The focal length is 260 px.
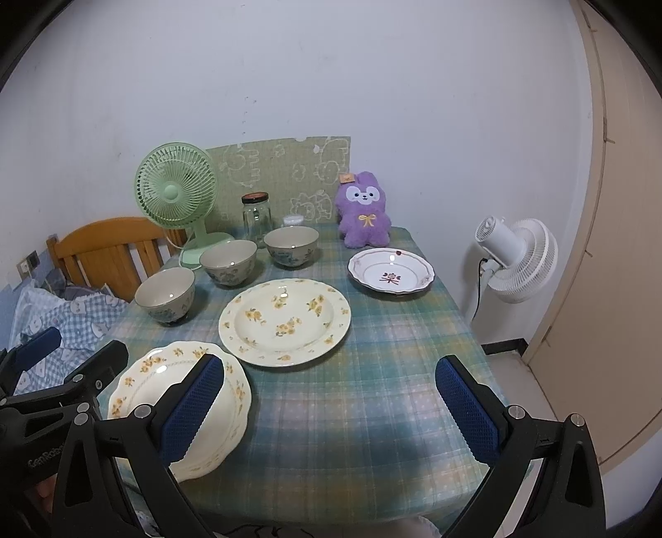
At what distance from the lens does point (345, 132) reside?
625 mm

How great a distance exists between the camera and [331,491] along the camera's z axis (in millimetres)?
195

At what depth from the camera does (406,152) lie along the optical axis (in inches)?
25.77

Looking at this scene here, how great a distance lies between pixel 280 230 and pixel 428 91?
0.590 meters

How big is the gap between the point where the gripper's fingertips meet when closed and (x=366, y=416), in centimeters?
19.5

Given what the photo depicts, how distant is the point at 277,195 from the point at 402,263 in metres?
0.425

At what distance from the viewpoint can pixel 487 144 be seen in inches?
24.28

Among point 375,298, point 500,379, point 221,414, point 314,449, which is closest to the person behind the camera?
point 314,449

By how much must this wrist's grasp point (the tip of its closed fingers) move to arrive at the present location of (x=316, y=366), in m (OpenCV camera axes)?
(-0.019, 0.079, 0.214)

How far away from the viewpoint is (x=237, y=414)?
25.1cm

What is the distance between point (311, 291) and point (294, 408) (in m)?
0.214

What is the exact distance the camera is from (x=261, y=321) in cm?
41.2

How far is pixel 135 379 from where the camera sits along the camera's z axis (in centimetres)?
27.1

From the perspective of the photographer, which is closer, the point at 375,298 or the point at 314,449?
the point at 314,449

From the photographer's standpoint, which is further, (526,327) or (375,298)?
(526,327)

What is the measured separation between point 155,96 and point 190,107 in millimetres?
157

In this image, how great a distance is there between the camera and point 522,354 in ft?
3.689

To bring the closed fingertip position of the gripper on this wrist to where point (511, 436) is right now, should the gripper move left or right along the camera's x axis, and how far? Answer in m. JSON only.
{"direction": "right", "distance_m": 0.054}

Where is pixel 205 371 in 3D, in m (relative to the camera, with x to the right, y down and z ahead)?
(-0.050, 0.035, 0.090)

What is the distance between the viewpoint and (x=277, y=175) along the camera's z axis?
2.269 feet

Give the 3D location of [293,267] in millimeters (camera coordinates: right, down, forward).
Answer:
(-82, -36, 576)

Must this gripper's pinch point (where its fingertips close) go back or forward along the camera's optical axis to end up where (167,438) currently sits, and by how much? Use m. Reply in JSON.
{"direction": "back", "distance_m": 0.073}

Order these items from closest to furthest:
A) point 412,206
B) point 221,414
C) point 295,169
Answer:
point 221,414 → point 295,169 → point 412,206

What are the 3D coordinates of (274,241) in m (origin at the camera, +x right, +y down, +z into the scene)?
(-0.127, -0.095, 0.578)

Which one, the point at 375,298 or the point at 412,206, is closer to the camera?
the point at 375,298

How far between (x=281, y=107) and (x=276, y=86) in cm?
7.0

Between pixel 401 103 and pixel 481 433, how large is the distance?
76.8 centimetres
